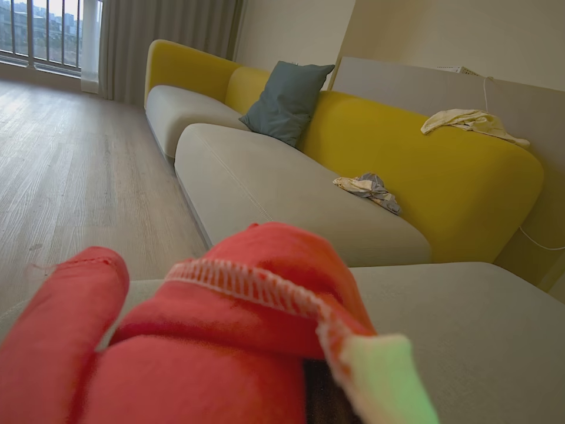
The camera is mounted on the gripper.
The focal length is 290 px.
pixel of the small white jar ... Small white jar not visible
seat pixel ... column 499, row 318
